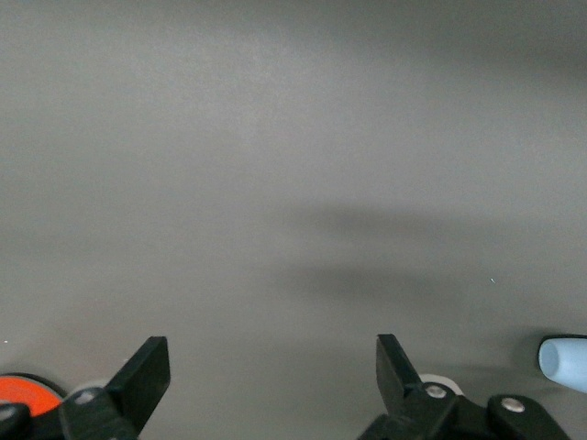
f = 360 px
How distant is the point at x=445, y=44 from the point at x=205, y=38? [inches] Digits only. 11.2
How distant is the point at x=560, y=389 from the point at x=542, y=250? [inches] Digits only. 8.7
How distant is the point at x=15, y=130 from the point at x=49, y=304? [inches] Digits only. 9.9
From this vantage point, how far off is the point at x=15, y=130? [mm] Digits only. 463
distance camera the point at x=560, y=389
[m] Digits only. 0.517
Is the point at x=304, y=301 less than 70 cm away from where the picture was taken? Yes
